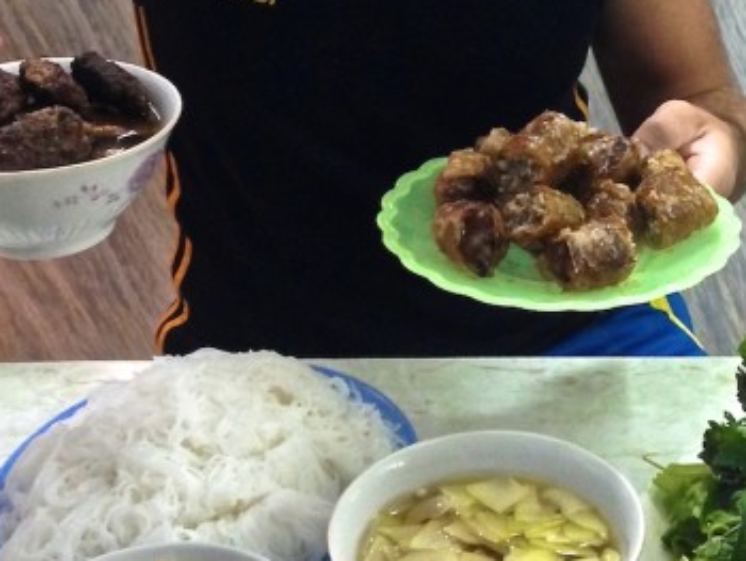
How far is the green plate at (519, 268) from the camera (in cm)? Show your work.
Opposite edges: (376, 216), (727, 264)
Real size ≈ 34.5 cm
Size in pixels = √((727 − 376)² + (264 − 216)²) = 354 px
Focal length ≈ 1470 px
Depth = focal length × real size ÷ size in pixels = 1470 × 34.5 ÷ 354 = 143.3 cm
